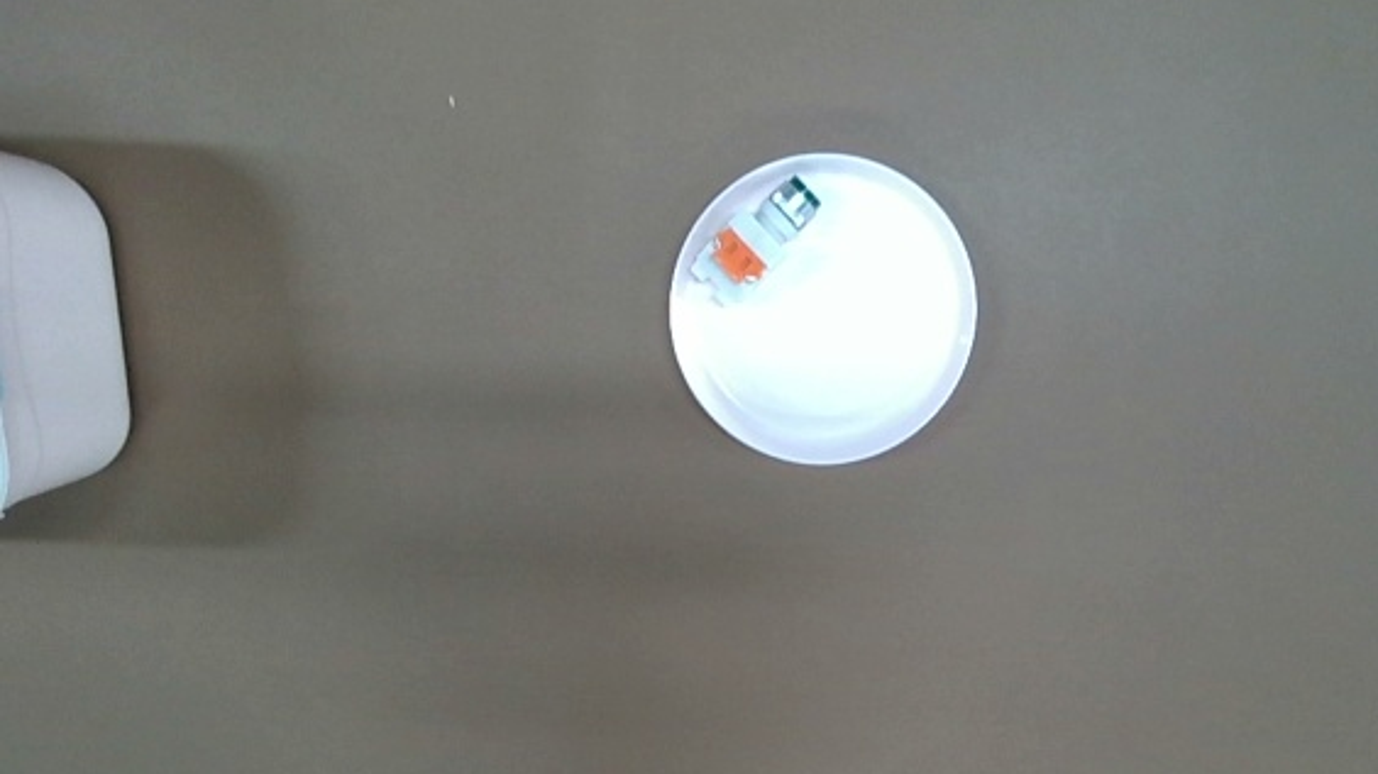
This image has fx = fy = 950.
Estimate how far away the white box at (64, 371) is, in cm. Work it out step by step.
True size ≈ 18.0 cm
Endpoints: (64, 177), (64, 482)
Apparent size = 482 - 177 = 305 px
Distance = focal length × true size / apparent size = 950 × 18.0 / 305 = 56.1 cm
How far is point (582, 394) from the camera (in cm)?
60.3
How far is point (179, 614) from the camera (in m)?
0.645
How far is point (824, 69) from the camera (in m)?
0.556
